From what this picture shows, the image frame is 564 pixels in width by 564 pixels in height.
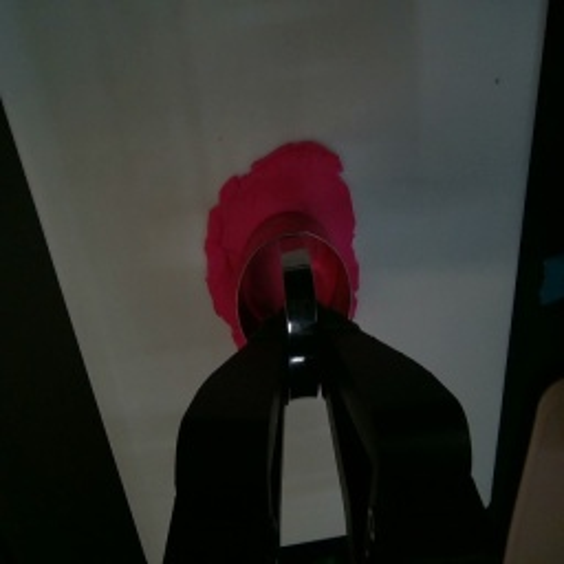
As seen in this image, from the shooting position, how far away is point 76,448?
237 millimetres

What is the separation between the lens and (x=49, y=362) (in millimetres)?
219

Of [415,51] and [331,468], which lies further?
[331,468]

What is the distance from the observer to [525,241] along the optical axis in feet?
0.698

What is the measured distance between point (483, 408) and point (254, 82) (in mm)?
227

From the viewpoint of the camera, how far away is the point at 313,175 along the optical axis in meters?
0.195

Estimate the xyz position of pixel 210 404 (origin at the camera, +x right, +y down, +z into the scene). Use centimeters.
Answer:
(-1.6, 2.1, 7.8)

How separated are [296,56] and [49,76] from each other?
128 millimetres

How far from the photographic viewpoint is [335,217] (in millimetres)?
202

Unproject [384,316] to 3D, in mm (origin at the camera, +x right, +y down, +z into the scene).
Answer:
(67, 16, 222)

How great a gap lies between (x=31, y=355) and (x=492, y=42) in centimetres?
30.4

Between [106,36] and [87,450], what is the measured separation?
19.8 cm

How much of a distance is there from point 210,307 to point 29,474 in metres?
0.163

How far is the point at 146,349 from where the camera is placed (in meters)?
0.219

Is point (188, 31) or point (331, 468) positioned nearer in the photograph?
point (188, 31)

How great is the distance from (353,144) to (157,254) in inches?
4.86

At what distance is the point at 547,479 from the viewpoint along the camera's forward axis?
264 millimetres

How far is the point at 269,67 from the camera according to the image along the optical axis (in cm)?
18.2

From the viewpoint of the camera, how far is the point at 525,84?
0.189 m

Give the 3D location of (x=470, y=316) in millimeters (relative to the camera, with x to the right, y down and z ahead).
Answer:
(125, 17, 225)
